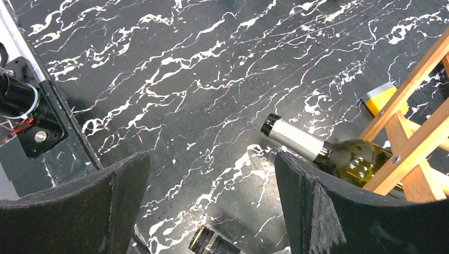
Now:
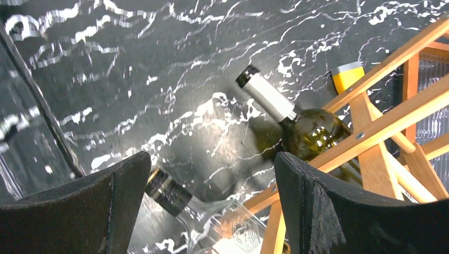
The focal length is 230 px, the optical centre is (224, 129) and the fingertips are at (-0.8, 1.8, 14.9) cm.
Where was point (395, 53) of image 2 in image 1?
[417, 67]
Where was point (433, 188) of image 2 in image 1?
out of view
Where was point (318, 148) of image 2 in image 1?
[362, 180]
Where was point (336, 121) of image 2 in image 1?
[374, 149]
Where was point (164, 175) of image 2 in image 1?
[210, 232]
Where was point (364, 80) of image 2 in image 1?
[393, 100]
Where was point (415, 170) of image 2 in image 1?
out of view
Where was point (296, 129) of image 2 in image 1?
[332, 164]
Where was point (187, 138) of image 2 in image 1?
[230, 193]
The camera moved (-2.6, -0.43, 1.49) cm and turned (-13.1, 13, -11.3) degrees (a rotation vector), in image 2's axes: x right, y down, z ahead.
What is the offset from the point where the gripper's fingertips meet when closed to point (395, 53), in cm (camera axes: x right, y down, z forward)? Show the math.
Match in image 1: (417, 67)
Lens distortion: small
Without the rotation = (417, 67) rotated by (13.1, -13, 11.3) degrees = (362, 53)
Shift in x = 362 - 395 = -33 px
Pixels from centre = 362 - 224 = 138 px
Depth = (focal length × move right - pixels from centre × move ahead) / shift = (230 × (-2.6) - 138 × 1.49) / (-33) = (-598 - 205.62) / (-33) = -803.62 / (-33) = 24.4 cm
Right of the camera ≈ 18.4 cm
Down from the camera ≈ -8.1 cm
From the fingertips = (right, down, depth) - fingertips = (18.4, -8.1, 24.4) - (-0.8, 1.8, 14.9) = (19.2, -9.9, 9.5) cm
Would the fingertips close on that exact spot? no
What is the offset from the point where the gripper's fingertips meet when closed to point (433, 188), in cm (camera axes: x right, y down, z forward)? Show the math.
Match in image 1: out of view, so can't triangulate
Depth ≈ 23.5 cm
Right of the camera ≈ 21.6 cm
Down from the camera ≈ 6.1 cm
From the fingertips = (right, down, depth) - fingertips = (21.6, 6.1, 23.5) - (-0.8, 1.8, 14.9) = (22.4, 4.3, 8.6) cm
Would the fingertips close on that exact spot? no
